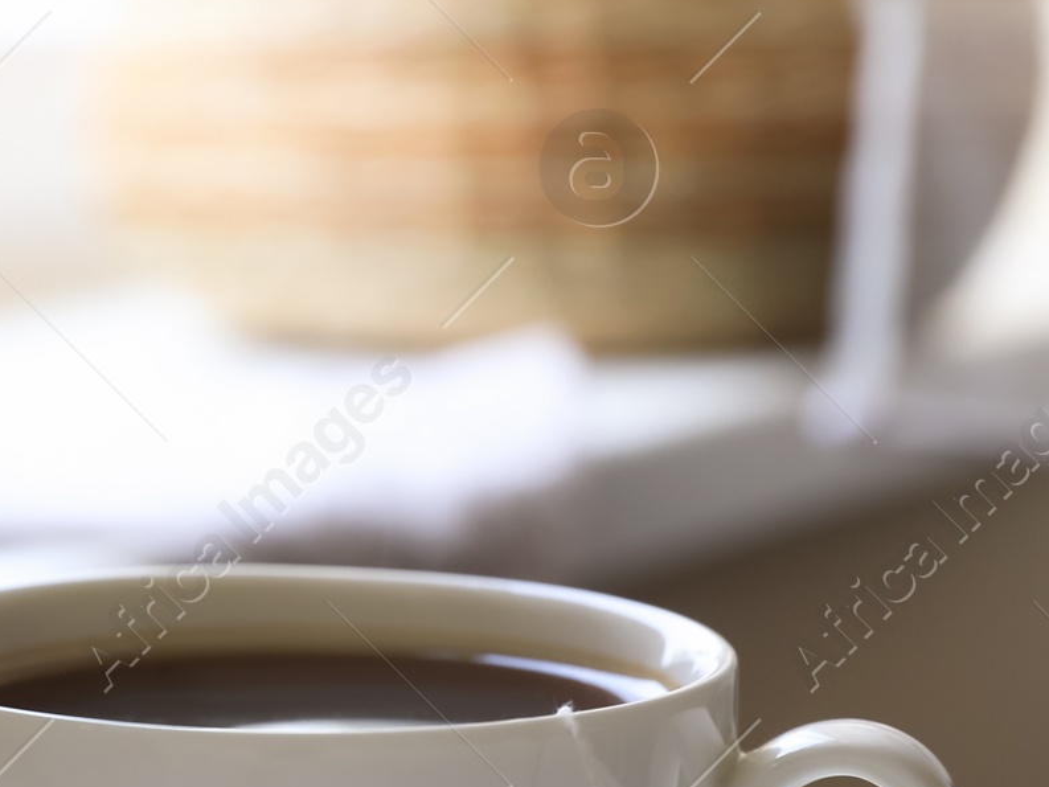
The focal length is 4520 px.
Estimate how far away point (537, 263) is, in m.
1.244
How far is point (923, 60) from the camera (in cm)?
128.1
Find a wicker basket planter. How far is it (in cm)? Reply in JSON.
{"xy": [487, 113], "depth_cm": 120.0}
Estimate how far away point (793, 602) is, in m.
1.235
